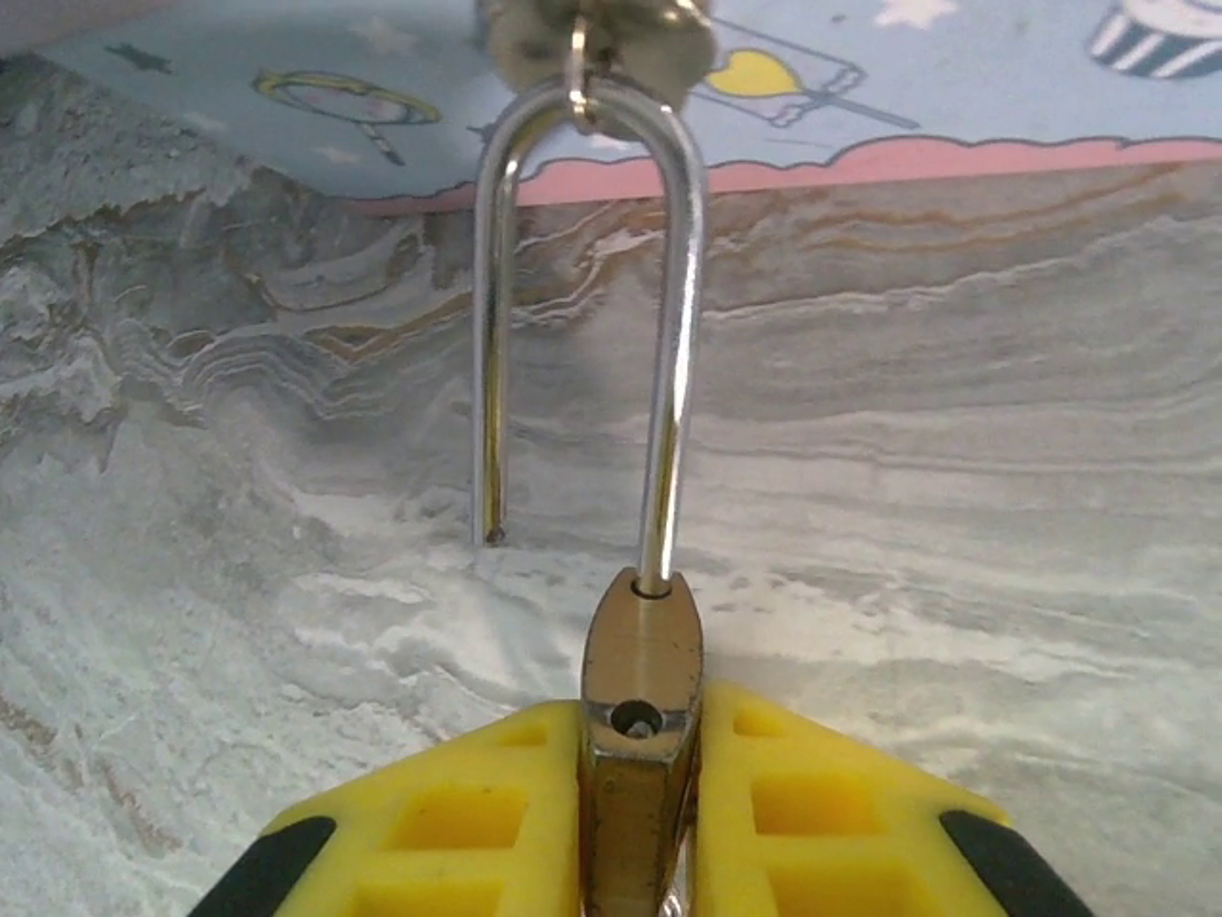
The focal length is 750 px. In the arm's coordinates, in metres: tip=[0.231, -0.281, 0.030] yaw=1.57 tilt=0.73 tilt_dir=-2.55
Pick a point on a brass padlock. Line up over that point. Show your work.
Brass padlock: at (644, 717)
Spot straight below the gripper: (676, 720)
Error right in the image ≈ 0.009 m (as if seen from straight overhead; perspective puts the point's pixel left of the landing spot)
Error up in the image ≈ 0.007 m
Image right, in the arm's axes = (cos(yaw), sin(yaw)) = (cos(1.57), sin(1.57)) = (0.001, 1.000)
Image up, in the arm's axes = (-sin(yaw), cos(yaw)) = (-1.000, 0.001)
Move = error right × image right + error up × image up = 0.009 × (0.001, 1.000) + 0.007 × (-1.000, 0.001) = (-0.007, 0.009) m
Goal = tip + move = (0.231, -0.281) + (-0.007, 0.009) = (0.224, -0.272) m
Distance to move = √((-0.007)² + 0.009²) = 0.011 m
Already lined up (within 0.02 m)? 0.011 < 0.02, so yes
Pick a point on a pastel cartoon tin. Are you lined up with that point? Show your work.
Pastel cartoon tin: at (917, 98)
Spot straight below the gripper: (676, 720)
Error right in the image ≈ 0.039 m
Error up in the image ≈ 0.071 m
Image right, in the arm's axes = (cos(yaw), sin(yaw)) = (cos(1.57), sin(1.57)) = (0.001, 1.000)
Image up, in the arm's axes = (-sin(yaw), cos(yaw)) = (-1.000, 0.001)
Move = error right × image right + error up × image up = 0.039 × (0.001, 1.000) + 0.071 × (-1.000, 0.001) = (-0.071, 0.039) m
Goal = tip + move = (0.231, -0.281) + (-0.071, 0.039) = (0.160, -0.242) m
Distance to move = √((-0.071)² + 0.039²) = 0.081 m
Lined up (within 0.02 m)? 0.081 ≥ 0.02, so no
